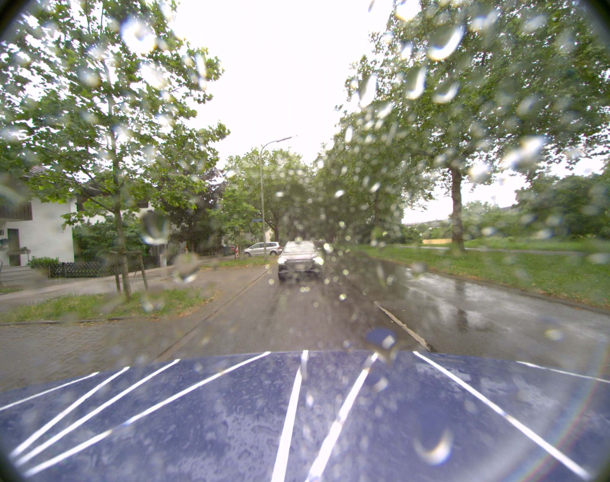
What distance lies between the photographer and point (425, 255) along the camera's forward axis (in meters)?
14.6

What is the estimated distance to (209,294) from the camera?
703cm

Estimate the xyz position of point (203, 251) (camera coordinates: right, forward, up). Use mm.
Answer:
(-11519, 24105, -873)

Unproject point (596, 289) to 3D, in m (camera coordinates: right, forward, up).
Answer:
(6.88, 5.07, -1.09)

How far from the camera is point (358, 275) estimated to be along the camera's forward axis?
975 cm

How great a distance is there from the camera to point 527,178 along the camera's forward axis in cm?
874

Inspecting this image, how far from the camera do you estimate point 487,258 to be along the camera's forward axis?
10.6 m

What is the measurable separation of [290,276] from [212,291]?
2.83 m

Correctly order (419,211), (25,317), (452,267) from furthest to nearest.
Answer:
(419,211)
(452,267)
(25,317)

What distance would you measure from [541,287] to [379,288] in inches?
159

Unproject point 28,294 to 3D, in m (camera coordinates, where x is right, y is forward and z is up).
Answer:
(-10.80, 8.33, -2.00)

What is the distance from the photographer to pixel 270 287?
26.2 ft

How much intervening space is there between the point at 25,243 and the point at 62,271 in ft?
11.5

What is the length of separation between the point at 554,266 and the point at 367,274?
6.47m

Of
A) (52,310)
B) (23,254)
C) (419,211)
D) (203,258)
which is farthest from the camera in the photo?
(419,211)

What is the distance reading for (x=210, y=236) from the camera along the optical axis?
79.4ft

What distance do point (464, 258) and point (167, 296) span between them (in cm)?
1343

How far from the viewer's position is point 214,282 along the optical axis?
9.45 metres

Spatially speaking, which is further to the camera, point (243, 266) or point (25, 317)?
point (243, 266)

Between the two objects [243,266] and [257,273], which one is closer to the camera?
[257,273]

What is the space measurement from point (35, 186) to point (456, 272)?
41.6 feet

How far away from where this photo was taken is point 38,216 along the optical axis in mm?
13172

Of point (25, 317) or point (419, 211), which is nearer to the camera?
point (25, 317)
